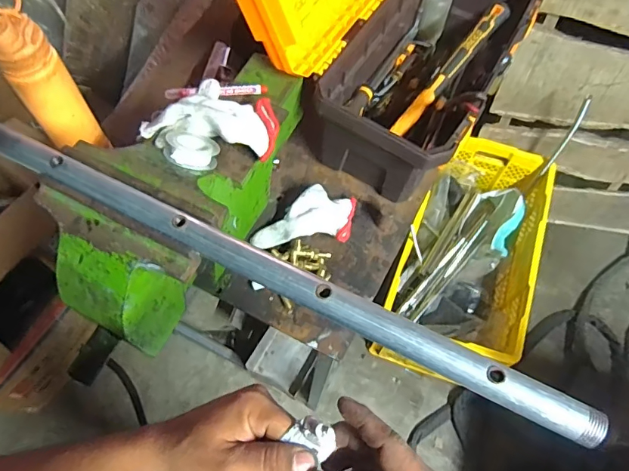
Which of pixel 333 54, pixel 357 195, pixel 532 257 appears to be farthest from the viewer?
pixel 532 257

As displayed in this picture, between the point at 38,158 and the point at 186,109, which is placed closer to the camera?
the point at 38,158

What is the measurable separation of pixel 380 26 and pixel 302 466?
68.7 centimetres

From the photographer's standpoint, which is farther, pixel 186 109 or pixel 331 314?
pixel 186 109

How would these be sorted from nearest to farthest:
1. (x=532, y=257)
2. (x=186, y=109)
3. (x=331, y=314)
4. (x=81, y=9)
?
(x=331, y=314), (x=186, y=109), (x=532, y=257), (x=81, y=9)

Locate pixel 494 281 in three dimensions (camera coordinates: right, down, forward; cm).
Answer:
(56.2, 14.9, 144.9)

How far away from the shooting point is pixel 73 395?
1.301 meters

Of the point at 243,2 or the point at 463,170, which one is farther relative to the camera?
the point at 463,170

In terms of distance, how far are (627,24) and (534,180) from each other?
1.441 ft

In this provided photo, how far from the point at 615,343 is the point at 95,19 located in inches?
77.82

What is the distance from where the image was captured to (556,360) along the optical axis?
4.909 ft

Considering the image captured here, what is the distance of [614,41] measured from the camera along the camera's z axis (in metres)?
1.199

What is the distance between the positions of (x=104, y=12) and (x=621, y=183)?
169.7 centimetres

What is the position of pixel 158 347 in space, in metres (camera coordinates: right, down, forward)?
(-0.203, 0.147, 0.567)

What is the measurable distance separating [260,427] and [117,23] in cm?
151.8

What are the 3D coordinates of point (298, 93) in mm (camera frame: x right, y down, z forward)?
(-26, -207, 694)

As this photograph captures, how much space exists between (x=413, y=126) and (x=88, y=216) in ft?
1.673

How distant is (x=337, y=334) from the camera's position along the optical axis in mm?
646

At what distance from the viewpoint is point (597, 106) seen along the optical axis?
1.316 meters

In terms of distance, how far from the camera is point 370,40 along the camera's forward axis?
0.749 metres

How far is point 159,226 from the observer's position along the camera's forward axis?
1.477 ft

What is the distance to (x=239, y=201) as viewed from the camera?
0.631m

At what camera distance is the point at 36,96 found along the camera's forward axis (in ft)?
1.970
